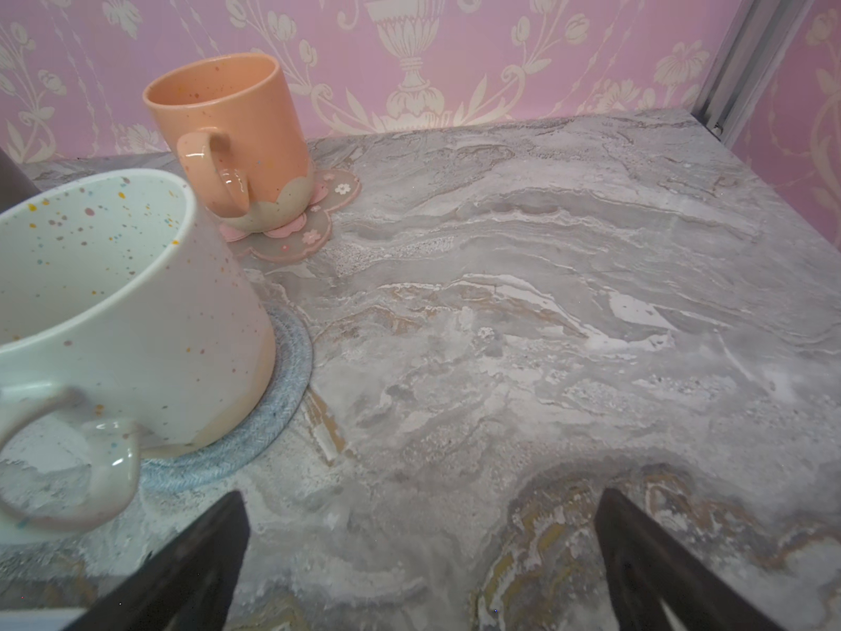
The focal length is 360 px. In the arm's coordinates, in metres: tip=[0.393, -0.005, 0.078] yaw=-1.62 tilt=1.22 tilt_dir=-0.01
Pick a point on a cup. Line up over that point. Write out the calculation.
Cup: at (221, 103)
Where the gripper would land: (431, 564)
Offset right in the picture ≈ -0.115 m
Offset up in the picture ≈ 0.195 m
Picture right, in the arm's axes = (cos(yaw), sin(yaw)) = (cos(-1.62), sin(-1.62)) = (-0.049, -0.999)
Picture up, in the arm's axes = (-sin(yaw), cos(yaw)) = (0.999, -0.049)
Move = offset right · picture right + offset up · picture up = -0.115 · (-0.049, -0.999) + 0.195 · (0.999, -0.049) = (0.200, 0.105) m
Target = tip + move = (0.393, -0.005) + (0.200, 0.105) = (0.593, 0.100) m
Distance to move = √(0.200² + 0.105²) = 0.226 m
Lined up already (within 0.02 m)? 0.226 ≥ 0.02, so no
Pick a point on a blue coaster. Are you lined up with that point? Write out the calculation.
Blue coaster: at (200, 467)
Where the gripper would land: (431, 564)
Offset right in the picture ≈ -0.110 m
Offset up in the picture ≈ 0.035 m
Picture right, in the arm's axes = (cos(yaw), sin(yaw)) = (cos(-1.62), sin(-1.62)) = (-0.049, -0.999)
Picture up, in the arm's axes = (-sin(yaw), cos(yaw)) = (0.999, -0.049)
Move = offset right · picture right + offset up · picture up = -0.110 · (-0.049, -0.999) + 0.035 · (0.999, -0.049) = (0.040, 0.108) m
Target = tip + move = (0.393, -0.005) + (0.040, 0.108) = (0.433, 0.103) m
Distance to move = √(0.040² + 0.108²) = 0.115 m
Lined up (within 0.02 m)? 0.115 ≥ 0.02, so no
